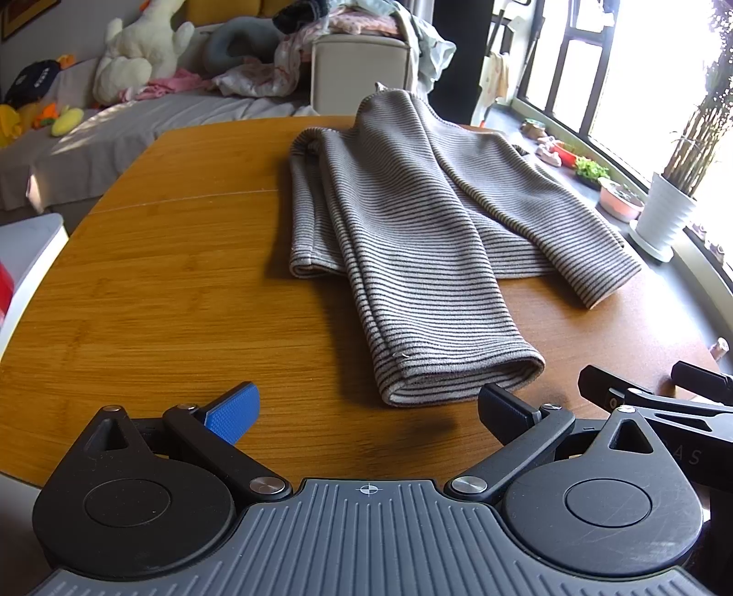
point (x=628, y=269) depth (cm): 22.5
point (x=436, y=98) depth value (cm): 117.4
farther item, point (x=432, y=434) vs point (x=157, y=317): point (x=157, y=317)
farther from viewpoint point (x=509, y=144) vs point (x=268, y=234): point (x=509, y=144)
